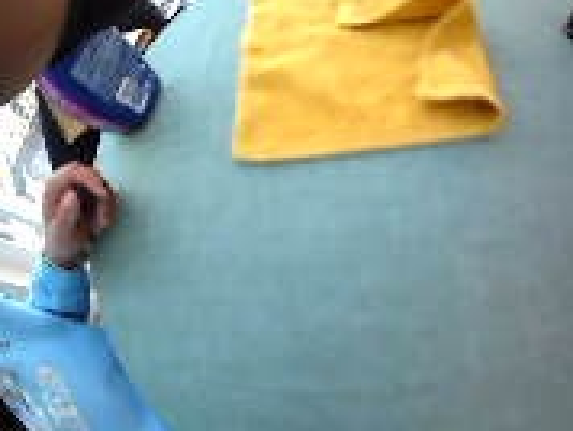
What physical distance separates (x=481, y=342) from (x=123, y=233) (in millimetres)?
346

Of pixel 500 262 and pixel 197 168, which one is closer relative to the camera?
pixel 500 262

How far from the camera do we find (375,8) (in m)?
0.206

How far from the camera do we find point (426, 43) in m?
0.179

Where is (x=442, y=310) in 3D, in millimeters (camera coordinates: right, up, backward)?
(98, -68, -148)

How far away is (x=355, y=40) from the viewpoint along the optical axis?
209 millimetres

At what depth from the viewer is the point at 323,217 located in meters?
0.193

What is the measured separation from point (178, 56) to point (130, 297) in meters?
0.326

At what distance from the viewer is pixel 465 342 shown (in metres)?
0.137

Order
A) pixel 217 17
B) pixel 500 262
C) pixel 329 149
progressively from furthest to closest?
pixel 217 17 → pixel 329 149 → pixel 500 262

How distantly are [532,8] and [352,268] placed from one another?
37.7cm

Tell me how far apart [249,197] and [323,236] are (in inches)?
2.81

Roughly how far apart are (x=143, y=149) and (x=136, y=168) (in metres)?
0.025

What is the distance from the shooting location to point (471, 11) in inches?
5.87

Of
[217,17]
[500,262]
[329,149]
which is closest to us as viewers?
[500,262]

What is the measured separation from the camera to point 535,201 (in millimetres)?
134

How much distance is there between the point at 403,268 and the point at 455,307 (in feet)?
0.149

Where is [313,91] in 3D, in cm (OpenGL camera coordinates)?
(2.3, 10.7, -21.2)

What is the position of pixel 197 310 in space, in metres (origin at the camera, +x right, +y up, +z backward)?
(-0.077, -0.084, -0.216)

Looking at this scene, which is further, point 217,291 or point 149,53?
point 149,53

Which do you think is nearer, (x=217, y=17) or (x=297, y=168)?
(x=297, y=168)

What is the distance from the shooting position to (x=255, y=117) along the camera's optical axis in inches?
9.07

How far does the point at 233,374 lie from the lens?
192 millimetres
